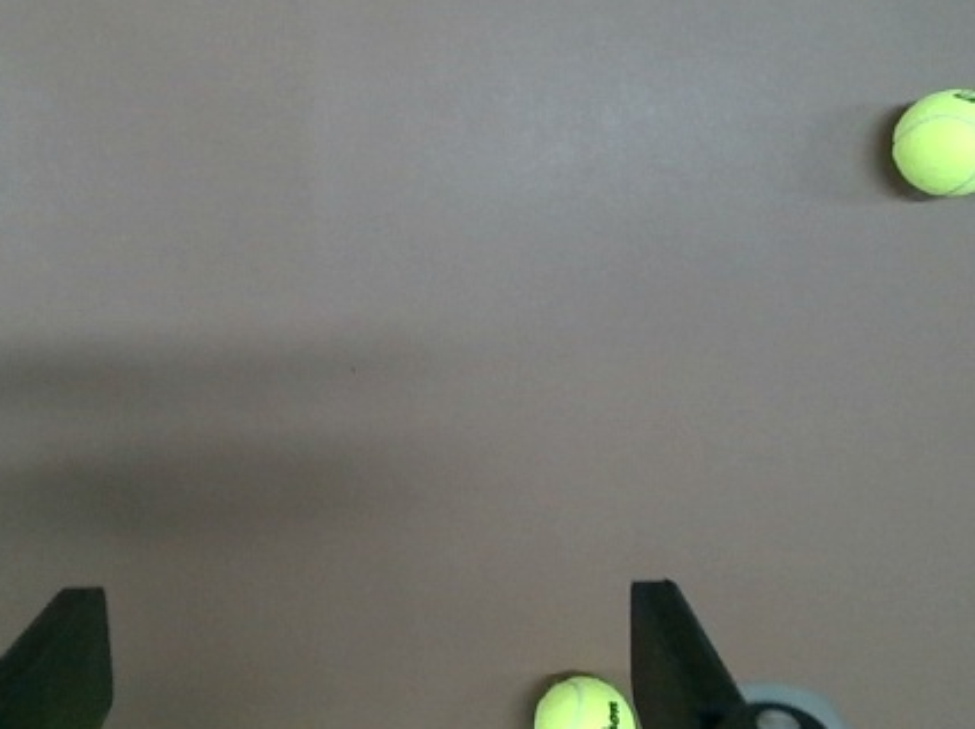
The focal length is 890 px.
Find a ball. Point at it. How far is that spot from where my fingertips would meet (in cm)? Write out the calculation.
Where the fingertips would meet: pixel (371, 597), depth ≈ 16.4 cm
Ball: pixel (957, 134), depth ≈ 52.9 cm
Forward = object depth - fingertip depth = 52.9 - 16.4 = 36.5 cm
Right of the fingertips ≈ 32.7 cm
Down from the fingertips ≈ -14.4 cm
Straight-line distance = √(forward² + right² + down²) = √(36.5² + 32.7² + (-14.4)²) = 51.1 cm
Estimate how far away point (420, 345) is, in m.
0.61
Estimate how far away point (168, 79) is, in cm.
59.7
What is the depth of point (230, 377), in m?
0.61
